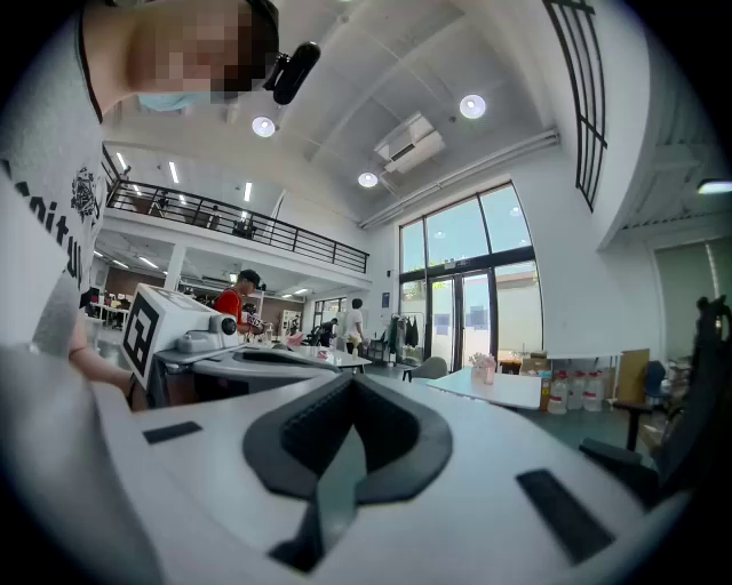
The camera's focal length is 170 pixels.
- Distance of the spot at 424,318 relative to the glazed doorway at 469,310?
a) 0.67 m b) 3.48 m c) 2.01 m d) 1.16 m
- d
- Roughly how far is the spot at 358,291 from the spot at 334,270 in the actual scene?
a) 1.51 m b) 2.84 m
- a
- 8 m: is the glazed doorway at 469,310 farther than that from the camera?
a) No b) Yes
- a
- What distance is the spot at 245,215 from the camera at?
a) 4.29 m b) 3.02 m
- a
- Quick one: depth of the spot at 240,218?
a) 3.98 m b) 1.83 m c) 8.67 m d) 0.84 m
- a
